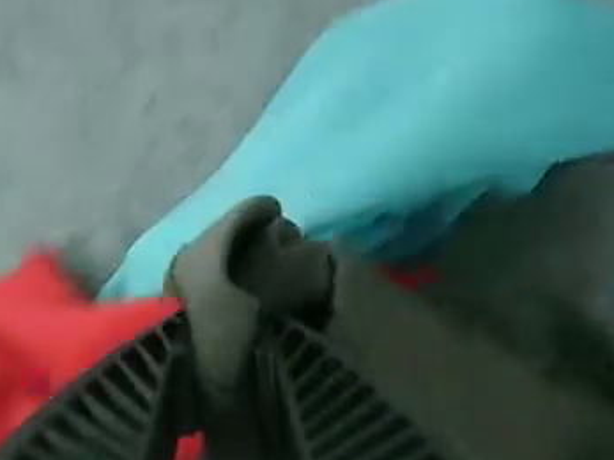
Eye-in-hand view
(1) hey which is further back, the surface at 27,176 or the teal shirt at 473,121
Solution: I'd go with the surface at 27,176.
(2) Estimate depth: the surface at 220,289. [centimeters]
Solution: It's 12.7 centimeters away.
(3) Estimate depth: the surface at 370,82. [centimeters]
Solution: 27.9 centimeters.
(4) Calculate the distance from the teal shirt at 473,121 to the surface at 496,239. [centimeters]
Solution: It comes to 7.0 centimeters.
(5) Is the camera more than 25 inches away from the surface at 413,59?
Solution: no
